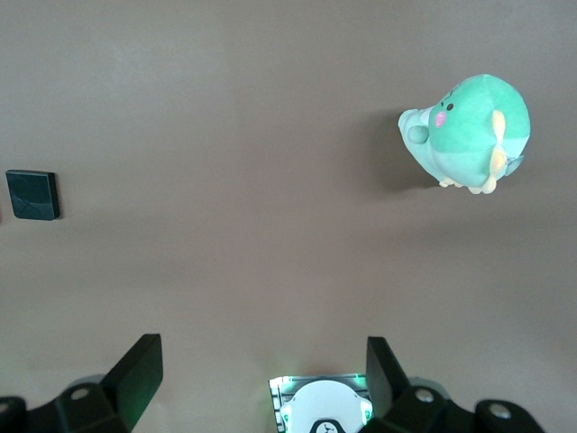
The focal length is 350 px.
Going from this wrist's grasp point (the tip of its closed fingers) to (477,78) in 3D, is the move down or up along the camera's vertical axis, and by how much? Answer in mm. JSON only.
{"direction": "up", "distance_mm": 214}

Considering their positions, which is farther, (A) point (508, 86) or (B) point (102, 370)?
(B) point (102, 370)

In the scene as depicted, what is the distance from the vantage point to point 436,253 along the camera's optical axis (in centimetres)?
60.9

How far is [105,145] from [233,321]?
15.27 inches

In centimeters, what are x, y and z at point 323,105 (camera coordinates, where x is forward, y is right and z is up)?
(53.9, 5.0, 17.4)

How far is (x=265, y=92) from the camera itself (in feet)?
1.762

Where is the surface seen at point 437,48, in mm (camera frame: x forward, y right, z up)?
(507, 215, 249)

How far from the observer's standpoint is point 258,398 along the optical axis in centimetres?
73.2

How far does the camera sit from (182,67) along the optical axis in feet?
1.739

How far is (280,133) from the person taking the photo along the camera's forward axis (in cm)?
55.6

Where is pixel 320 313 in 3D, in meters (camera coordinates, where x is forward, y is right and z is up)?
(0.658, 0.056, -0.180)

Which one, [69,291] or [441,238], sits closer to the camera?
[441,238]

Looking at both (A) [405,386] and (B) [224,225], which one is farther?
(B) [224,225]

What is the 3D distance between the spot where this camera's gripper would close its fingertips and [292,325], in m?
0.526

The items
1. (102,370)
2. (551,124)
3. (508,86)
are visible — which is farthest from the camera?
(102,370)

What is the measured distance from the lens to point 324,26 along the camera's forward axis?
50.4cm

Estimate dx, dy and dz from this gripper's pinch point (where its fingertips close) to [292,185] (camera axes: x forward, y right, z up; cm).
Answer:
(41.8, 1.4, 11.4)

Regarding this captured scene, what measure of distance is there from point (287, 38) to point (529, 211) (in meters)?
0.482

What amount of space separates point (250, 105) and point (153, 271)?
1.146 ft

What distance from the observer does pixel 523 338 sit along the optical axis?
0.656m

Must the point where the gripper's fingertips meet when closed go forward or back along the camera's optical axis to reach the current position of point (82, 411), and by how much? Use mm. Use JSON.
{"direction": "back", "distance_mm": 66}

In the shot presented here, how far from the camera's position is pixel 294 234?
61.0 cm

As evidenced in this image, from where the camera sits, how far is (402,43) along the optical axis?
0.507 meters

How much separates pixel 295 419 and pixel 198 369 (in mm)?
218

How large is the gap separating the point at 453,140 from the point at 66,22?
0.572 m

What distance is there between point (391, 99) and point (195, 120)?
1.013ft

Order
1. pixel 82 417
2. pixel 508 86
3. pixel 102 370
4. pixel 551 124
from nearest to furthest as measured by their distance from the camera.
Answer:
pixel 82 417 < pixel 508 86 < pixel 551 124 < pixel 102 370
